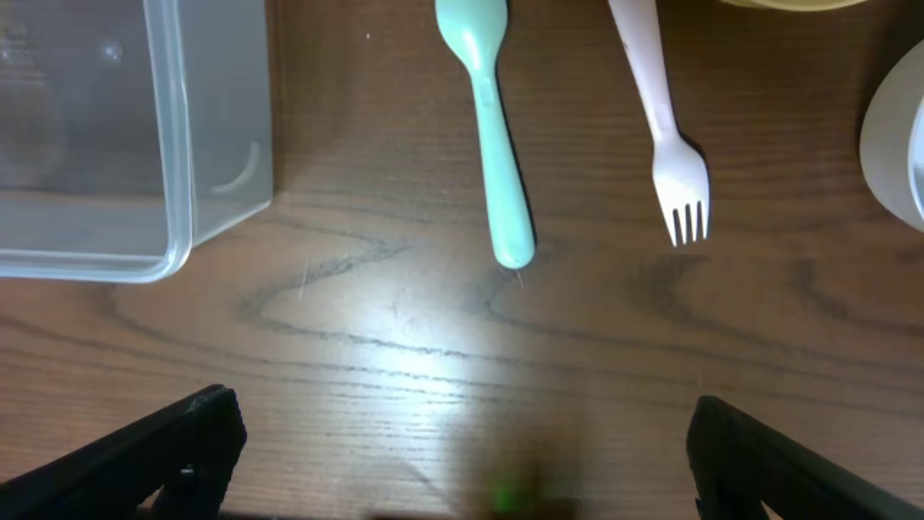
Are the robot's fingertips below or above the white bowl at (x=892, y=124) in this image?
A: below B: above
A: below
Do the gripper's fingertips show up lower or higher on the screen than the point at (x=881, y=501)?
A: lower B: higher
B: higher
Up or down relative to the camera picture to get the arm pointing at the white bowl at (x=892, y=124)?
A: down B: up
B: up
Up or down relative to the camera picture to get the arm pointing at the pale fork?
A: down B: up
B: up
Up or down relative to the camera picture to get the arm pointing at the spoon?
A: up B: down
A: up
